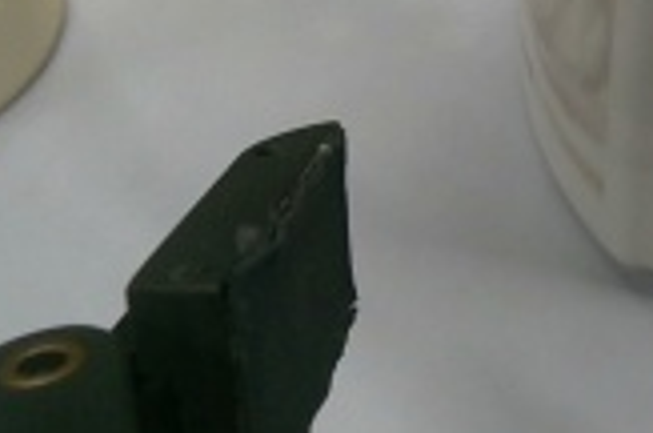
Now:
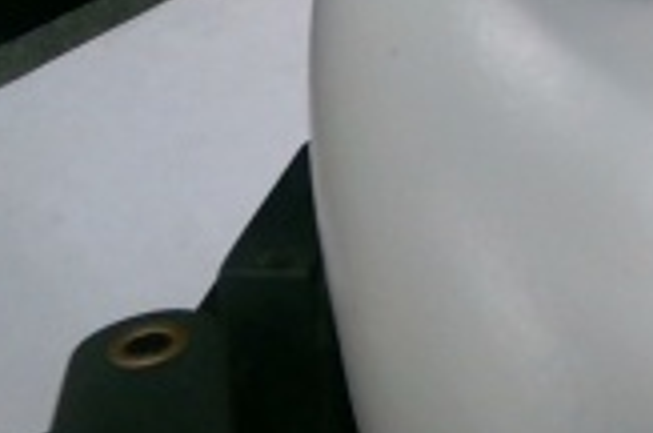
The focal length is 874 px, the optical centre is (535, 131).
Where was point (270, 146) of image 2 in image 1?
out of view
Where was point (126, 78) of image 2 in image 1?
out of view
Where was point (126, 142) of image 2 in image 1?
out of view
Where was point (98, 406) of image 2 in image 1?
on the gripper
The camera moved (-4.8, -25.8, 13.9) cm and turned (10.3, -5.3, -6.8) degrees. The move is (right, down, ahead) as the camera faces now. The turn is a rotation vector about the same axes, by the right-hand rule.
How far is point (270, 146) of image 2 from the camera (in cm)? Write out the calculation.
In image 1: out of view, so can't triangulate
Estimated depth ≈ 35.1 cm
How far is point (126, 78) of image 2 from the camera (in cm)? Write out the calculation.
In image 1: out of view, so can't triangulate
Estimated depth ≈ 38.0 cm
